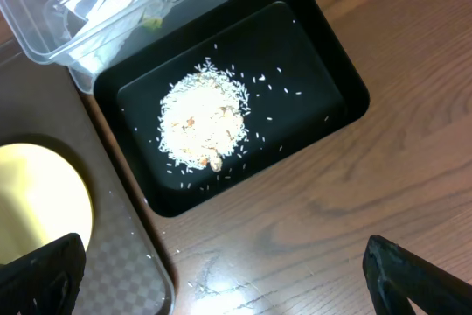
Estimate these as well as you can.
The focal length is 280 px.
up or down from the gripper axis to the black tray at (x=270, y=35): up
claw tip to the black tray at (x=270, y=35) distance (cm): 32
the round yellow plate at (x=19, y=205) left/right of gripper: left
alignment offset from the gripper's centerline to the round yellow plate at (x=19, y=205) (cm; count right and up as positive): [-26, -14]
